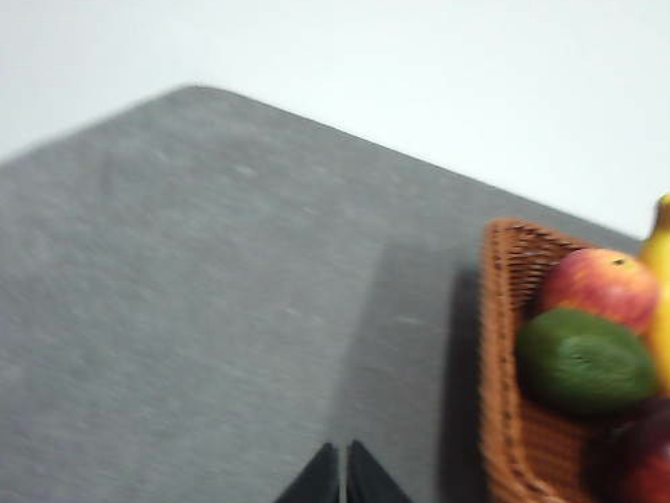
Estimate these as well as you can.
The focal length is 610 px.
- Would the green fruit seen at [583, 363] need to move right to be level horizontally with the gripper, the gripper staying put? Reply YES or NO.
- NO
- Determine whether a 15 centimetres forward translation of the gripper leaves the fingertips short of the point level with the green fruit seen at [583, 363]. Reply YES or NO.
- YES
